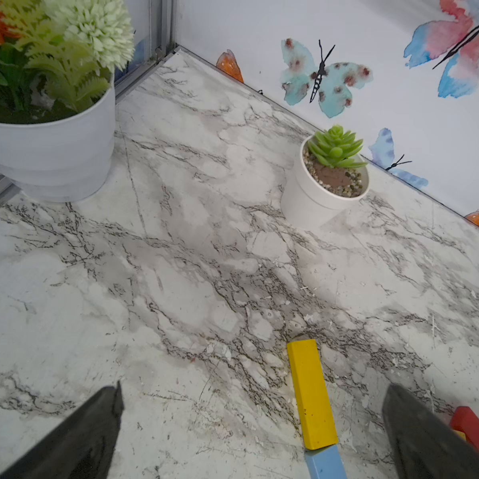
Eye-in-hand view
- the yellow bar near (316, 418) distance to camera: 26.0 centimetres
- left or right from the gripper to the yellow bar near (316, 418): Right
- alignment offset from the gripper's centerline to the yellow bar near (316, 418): Right by 6.7 centimetres / down by 17.0 centimetres
